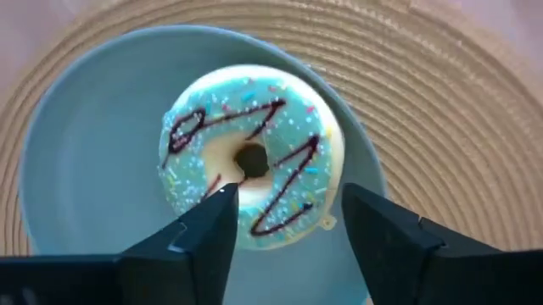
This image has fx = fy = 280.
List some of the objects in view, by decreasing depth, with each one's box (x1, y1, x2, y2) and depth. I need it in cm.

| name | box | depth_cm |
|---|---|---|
| light blue plate | [20, 25, 385, 305] | 15.1 |
| round woven placemat | [0, 0, 543, 254] | 12.7 |
| blue frosted donut | [159, 65, 344, 249] | 10.8 |

